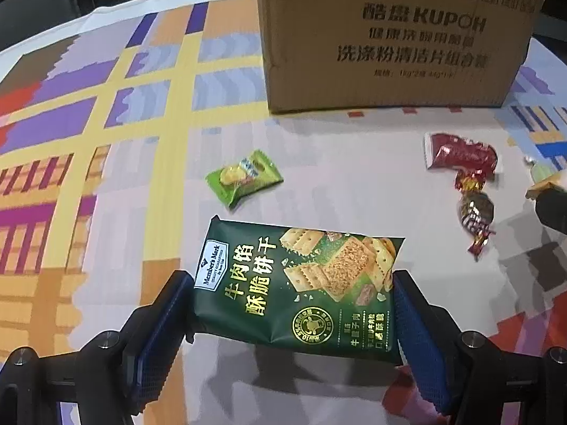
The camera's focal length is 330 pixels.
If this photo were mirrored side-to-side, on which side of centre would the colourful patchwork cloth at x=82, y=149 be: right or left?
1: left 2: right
2
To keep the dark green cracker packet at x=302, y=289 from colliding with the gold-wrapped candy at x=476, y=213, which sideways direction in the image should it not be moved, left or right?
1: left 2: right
2
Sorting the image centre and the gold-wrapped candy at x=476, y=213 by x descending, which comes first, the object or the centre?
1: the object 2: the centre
1
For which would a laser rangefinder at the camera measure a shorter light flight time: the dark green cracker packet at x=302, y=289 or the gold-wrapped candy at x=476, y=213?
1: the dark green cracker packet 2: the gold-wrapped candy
1
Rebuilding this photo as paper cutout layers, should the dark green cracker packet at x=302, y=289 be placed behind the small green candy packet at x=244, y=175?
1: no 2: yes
1
